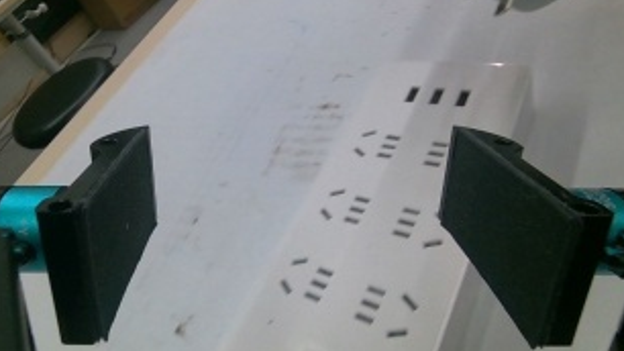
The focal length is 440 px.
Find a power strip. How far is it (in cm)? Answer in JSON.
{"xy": [355, 321], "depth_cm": 18.3}
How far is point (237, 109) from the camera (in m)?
0.370
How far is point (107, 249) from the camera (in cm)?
8.0
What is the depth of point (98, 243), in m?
0.077
